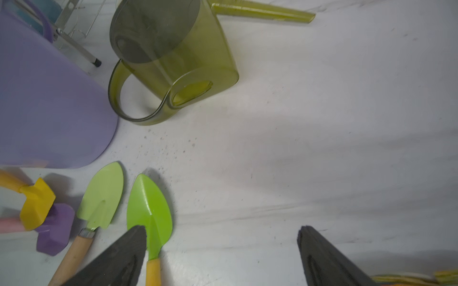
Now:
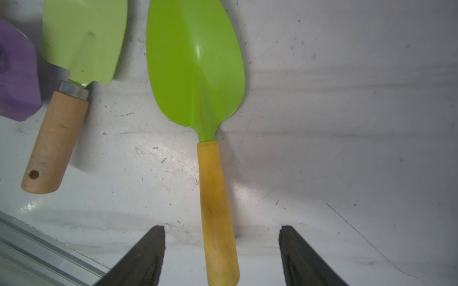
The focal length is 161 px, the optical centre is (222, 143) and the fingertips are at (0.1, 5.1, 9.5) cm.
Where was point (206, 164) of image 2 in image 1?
[148, 276]
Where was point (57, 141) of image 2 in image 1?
[69, 267]
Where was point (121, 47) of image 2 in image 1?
[116, 207]
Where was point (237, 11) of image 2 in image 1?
[170, 188]
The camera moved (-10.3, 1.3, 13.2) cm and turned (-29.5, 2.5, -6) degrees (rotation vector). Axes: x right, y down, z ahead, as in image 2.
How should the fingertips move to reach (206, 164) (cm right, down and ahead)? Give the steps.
Match in image 1: (148, 276)
Lens distortion: small
Without the rotation = (148, 276) rotated by (29.5, -2.5, 6) degrees = (149, 166)
Shift in x = 149 - 206 = -57 px
Pixels from centre = 149 - 222 = -73 px
Depth = (focal length * move right - pixels from centre * move ahead) / shift = (161 * (-10.3) - (-73) * 13.2) / (-57) = (-1658.3 - (-963.6)) / (-57) = -694.7 / (-57) = 12.2 cm
Right of the camera = (x - centre x) * depth / focal length = (206 - 222) * 12.2 / 161 = -1.2 cm
Down from the camera = (y - centre y) * depth / focal length = (164 - 143) * 12.2 / 161 = 1.6 cm
From the fingertips = (right, down, depth) - fingertips = (-1.2, 1.6, 12.2) - (0.1, 5.1, 9.5) = (-1.3, -3.5, 2.7) cm
Between the fingers? no
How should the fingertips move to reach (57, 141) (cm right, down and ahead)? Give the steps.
Match in image 1: (69, 267)
Lens distortion: small, but non-square pixels can throw off triangulation
Depth by eye: about 13.0 cm
Right of the camera = (x - centre x) * depth / focal length = (57 - 222) * 13.0 / 161 = -13.3 cm
Down from the camera = (y - centre y) * depth / focal length = (141 - 143) * 13.0 / 161 = -0.2 cm
From the fingertips = (right, down, depth) - fingertips = (-13.3, -0.2, 13.0) - (0.1, 5.1, 9.5) = (-13.4, -5.3, 3.5) cm
Between the fingers? no
